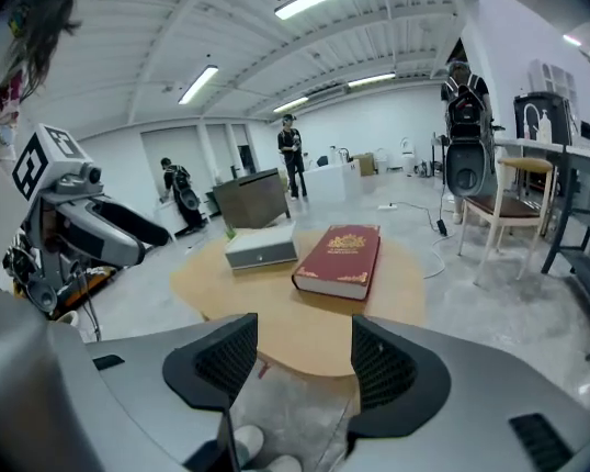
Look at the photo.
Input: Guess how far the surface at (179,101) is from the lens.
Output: approximately 222 cm
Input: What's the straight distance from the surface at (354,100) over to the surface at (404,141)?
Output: approximately 193 cm
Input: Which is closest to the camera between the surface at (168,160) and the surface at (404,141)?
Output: the surface at (168,160)
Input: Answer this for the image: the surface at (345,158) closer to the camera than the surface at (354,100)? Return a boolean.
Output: true
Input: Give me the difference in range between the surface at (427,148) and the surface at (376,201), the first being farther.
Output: approximately 141 cm
